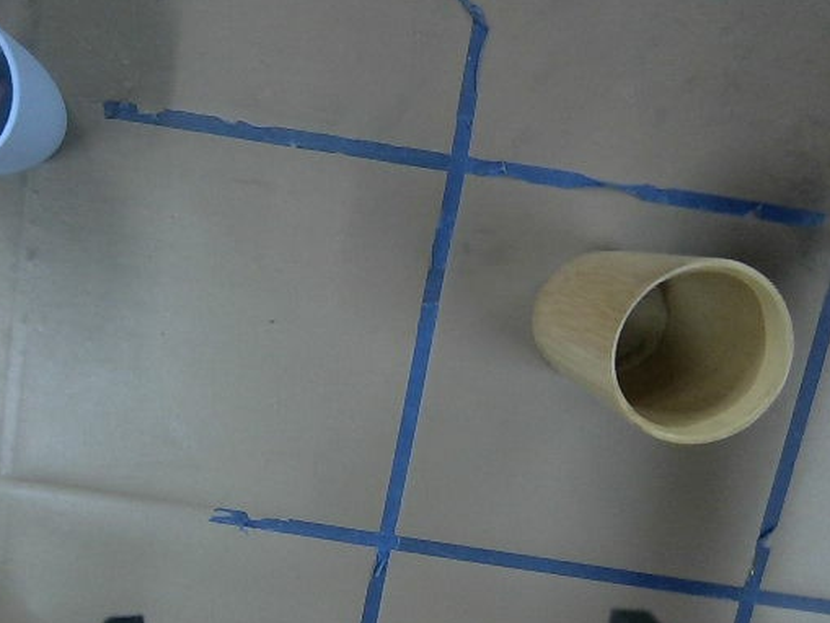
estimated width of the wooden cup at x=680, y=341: 3 inches
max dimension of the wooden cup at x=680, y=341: 5 inches
